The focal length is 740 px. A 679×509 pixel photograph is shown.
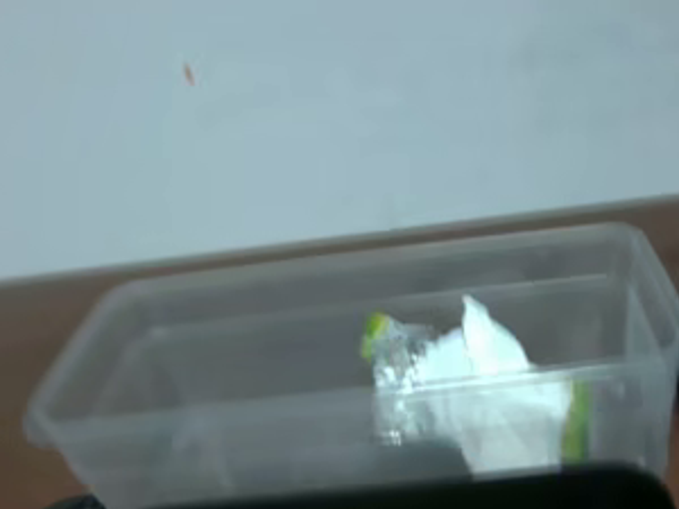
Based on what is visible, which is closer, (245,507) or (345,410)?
(345,410)

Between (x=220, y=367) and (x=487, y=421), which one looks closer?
(x=487, y=421)

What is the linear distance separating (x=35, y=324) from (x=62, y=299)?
39mm

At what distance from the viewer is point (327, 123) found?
2.100 ft

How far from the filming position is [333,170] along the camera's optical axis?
660 millimetres

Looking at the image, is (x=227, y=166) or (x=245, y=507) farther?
(x=227, y=166)

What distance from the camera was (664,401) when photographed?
322 millimetres

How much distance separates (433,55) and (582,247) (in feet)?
0.829

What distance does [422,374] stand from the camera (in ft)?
1.415

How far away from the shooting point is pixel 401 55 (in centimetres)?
60.5

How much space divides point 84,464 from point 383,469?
140 millimetres

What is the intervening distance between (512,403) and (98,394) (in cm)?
22.8

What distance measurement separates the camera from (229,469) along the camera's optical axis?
361 mm

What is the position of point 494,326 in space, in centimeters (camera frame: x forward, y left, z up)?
(42.7, -9.2, -4.3)

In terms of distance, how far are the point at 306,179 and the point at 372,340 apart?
254mm

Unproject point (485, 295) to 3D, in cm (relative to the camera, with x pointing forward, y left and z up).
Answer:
(43.9, -8.9, -2.5)

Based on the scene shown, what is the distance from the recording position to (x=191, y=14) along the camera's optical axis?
610 mm

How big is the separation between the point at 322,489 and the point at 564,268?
0.188m

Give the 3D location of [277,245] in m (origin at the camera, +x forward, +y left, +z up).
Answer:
(0.701, 0.054, 0.008)

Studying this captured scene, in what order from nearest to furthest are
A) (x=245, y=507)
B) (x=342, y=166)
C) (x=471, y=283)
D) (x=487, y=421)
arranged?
1. (x=487, y=421)
2. (x=245, y=507)
3. (x=471, y=283)
4. (x=342, y=166)

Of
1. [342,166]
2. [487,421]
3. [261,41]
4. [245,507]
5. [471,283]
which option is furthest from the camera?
[342,166]

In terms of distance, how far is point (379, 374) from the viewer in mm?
450

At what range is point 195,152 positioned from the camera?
666 mm
